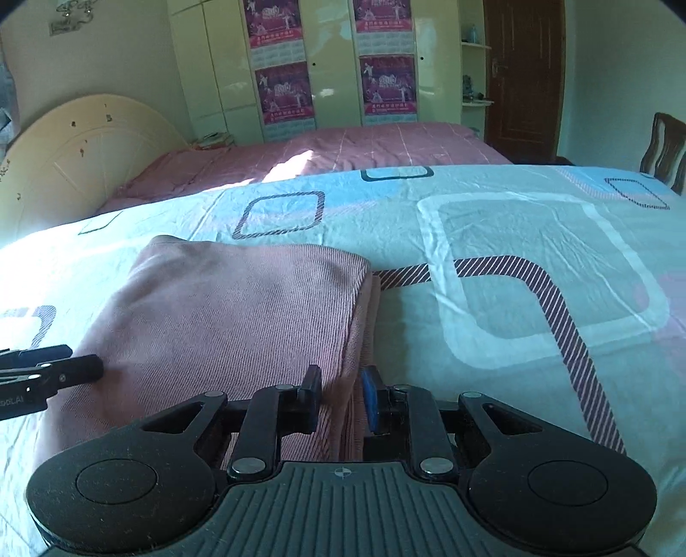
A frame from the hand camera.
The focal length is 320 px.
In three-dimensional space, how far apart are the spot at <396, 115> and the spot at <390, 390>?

roughly 2464 millimetres

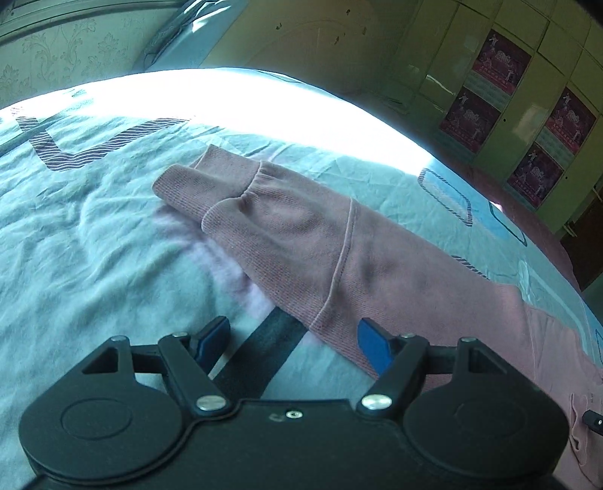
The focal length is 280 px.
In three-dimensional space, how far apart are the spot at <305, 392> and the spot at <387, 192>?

roughly 264 millimetres

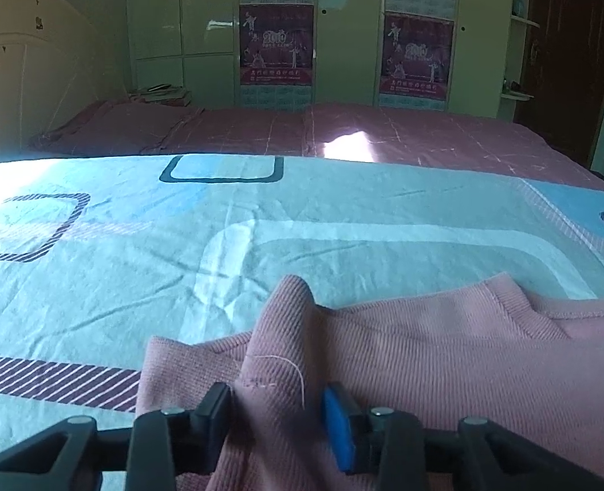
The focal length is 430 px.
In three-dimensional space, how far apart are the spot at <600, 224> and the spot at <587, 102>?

roughly 3300 millimetres

